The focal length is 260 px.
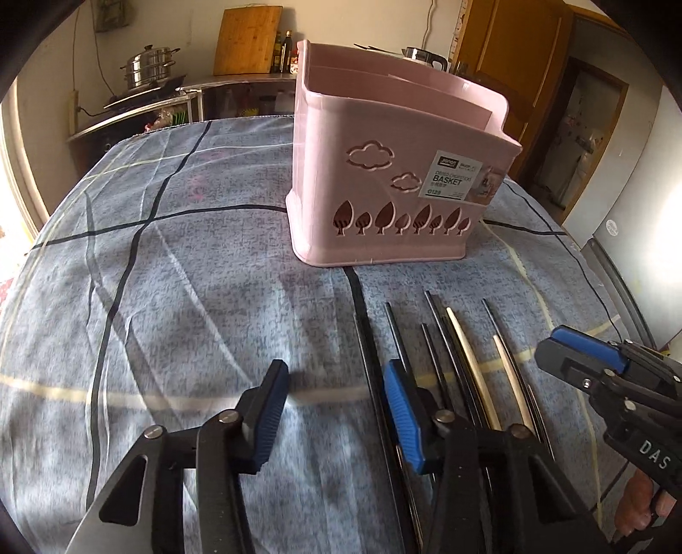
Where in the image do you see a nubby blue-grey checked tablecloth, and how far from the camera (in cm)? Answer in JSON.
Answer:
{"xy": [171, 277], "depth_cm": 14.7}

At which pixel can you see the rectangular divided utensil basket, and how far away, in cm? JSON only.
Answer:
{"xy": [397, 171], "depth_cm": 13.0}

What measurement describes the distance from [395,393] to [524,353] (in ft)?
0.40

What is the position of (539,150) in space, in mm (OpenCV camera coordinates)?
(2317, -1694, 1962)

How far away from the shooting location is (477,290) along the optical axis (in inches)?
7.15

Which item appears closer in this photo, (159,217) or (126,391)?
(126,391)

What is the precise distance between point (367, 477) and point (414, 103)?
0.21 meters

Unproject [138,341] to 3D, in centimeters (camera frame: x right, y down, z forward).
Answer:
(-11.5, 2.5, 11.8)

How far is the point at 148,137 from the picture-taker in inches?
11.92

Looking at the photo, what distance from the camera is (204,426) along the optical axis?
0.229 feet

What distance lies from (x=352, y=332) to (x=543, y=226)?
0.34 meters

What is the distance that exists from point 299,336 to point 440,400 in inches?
3.33

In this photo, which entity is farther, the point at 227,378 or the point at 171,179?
the point at 171,179

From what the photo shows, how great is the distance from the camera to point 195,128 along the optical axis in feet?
1.05

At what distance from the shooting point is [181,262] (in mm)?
155

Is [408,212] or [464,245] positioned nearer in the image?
[408,212]

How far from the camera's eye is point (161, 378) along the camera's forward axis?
11.0 cm

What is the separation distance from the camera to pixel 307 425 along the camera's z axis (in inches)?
4.37

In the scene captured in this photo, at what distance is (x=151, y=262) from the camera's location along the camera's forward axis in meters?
0.15
